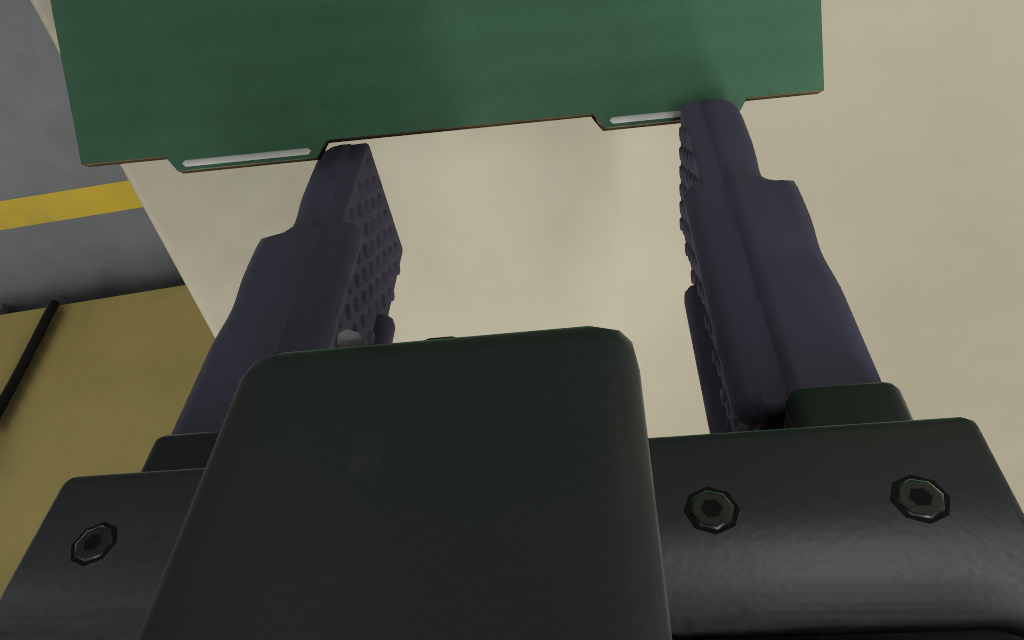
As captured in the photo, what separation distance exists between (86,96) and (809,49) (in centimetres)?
13.7

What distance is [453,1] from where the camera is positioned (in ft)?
0.465

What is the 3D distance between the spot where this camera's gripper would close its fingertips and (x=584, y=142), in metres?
0.084

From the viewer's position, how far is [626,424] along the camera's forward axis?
50 mm

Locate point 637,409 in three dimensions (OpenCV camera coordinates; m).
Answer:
(0.009, 0.006, 0.052)

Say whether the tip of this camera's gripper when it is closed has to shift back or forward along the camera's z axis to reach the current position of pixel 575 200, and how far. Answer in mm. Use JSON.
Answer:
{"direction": "forward", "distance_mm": 92}

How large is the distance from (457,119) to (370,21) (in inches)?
0.95

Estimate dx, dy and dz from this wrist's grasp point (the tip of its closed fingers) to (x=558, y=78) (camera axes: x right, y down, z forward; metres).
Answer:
(0.005, -0.018, -0.012)

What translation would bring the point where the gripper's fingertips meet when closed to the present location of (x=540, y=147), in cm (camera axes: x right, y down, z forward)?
(0.5, -2.5, 7.7)

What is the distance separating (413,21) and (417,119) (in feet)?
0.060

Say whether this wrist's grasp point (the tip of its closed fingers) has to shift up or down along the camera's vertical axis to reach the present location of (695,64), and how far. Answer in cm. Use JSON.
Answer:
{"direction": "up", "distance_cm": 2.1}

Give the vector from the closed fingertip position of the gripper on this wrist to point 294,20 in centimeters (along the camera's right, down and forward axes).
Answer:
(-4.4, -2.7, -1.5)

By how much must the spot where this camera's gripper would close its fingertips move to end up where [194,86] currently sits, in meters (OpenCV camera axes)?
(-0.063, -0.015, -0.015)

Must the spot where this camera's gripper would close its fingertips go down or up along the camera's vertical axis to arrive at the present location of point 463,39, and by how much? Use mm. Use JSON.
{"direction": "up", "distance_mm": 25}

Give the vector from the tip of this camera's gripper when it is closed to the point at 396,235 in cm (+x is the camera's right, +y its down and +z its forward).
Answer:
(-2.9, 1.0, 0.9)

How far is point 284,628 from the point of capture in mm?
43

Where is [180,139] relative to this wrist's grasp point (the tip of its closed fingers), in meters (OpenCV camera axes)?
(-0.066, -0.005, -0.015)

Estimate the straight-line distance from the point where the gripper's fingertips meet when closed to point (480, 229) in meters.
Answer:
0.097

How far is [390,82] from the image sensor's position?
0.142m

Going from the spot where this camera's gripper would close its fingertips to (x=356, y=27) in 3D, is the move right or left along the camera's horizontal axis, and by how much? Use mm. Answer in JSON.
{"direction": "left", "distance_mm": 33}
